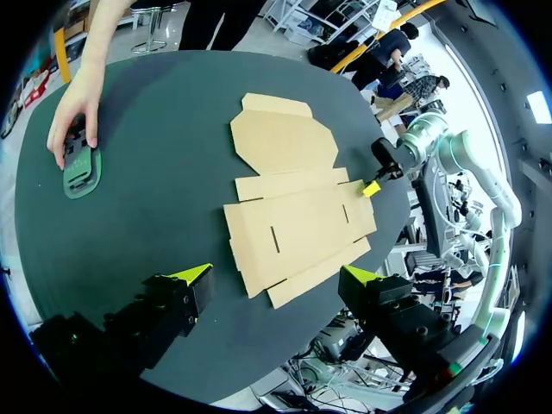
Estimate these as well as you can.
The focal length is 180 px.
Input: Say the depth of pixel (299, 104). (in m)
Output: 0.403
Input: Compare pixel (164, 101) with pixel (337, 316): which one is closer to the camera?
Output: pixel (164, 101)
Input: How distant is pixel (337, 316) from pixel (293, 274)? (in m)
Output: 1.117
